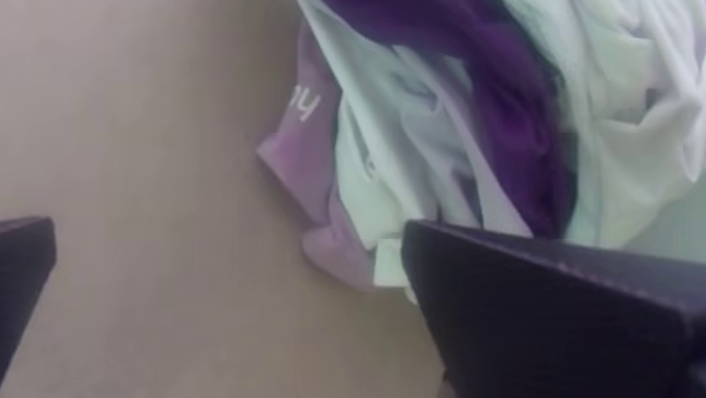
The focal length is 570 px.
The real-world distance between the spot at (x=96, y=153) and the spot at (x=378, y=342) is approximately 20.8 cm.
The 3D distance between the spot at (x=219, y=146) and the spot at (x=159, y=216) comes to 5.0 cm.
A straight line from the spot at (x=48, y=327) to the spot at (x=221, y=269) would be 9.6 cm long.
